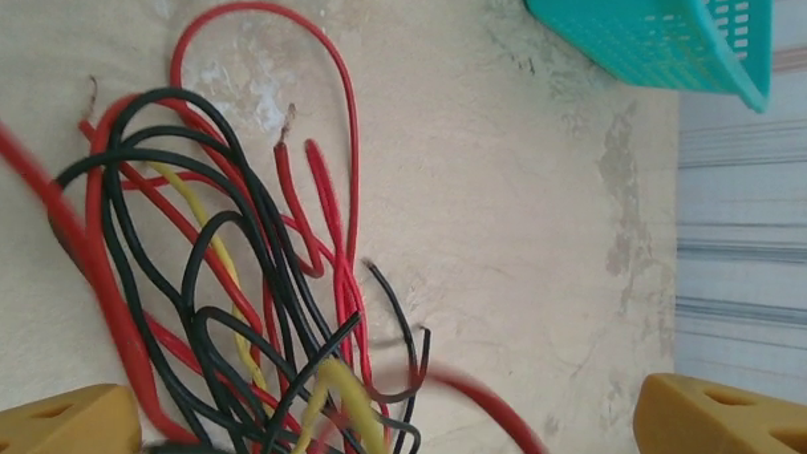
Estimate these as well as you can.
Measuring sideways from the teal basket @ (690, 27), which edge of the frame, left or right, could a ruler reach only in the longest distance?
Left.

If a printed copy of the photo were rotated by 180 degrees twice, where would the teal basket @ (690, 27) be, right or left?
Right.

